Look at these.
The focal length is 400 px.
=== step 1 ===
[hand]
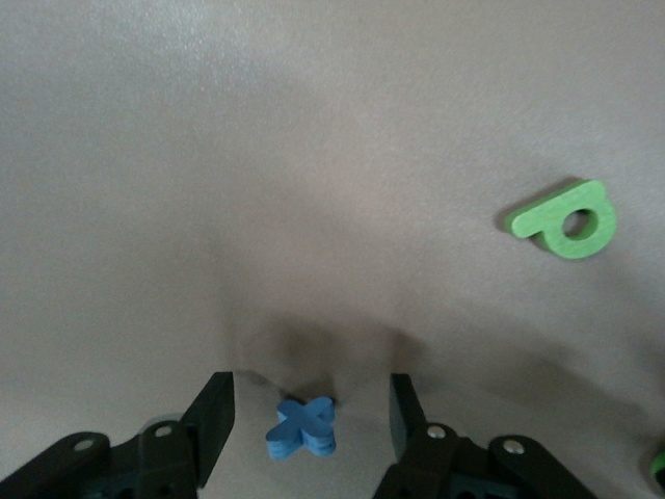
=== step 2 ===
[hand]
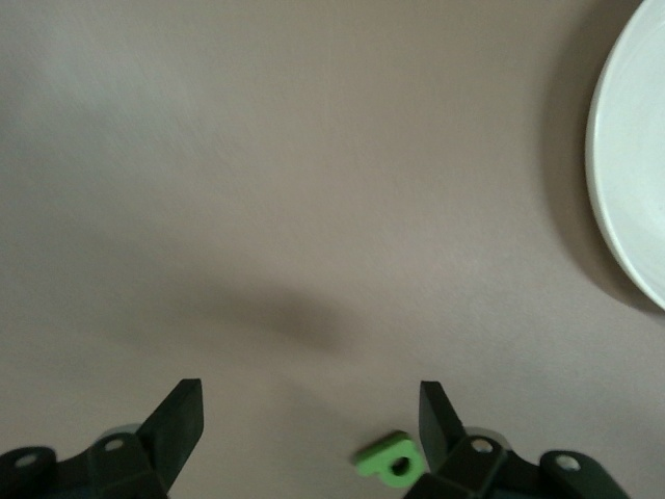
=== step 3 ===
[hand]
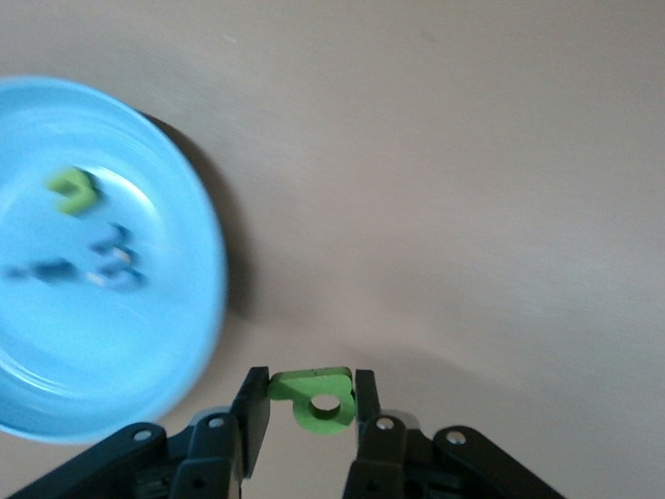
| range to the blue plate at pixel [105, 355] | 0.240 m |
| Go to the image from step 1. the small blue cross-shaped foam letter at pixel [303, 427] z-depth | 0.144 m |
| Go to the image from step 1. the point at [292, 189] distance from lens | 0.143 m |
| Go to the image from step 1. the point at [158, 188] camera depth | 0.145 m |
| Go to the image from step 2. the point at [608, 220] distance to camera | 0.195 m |
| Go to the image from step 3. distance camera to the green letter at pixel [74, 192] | 0.229 m |
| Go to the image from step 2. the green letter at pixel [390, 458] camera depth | 0.207 m |
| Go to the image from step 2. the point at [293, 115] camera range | 0.195 m |
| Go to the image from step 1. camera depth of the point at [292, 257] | 0.148 m |
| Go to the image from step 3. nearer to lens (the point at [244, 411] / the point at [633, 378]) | The point at [244, 411] |
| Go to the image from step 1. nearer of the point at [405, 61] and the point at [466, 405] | The point at [405, 61] |
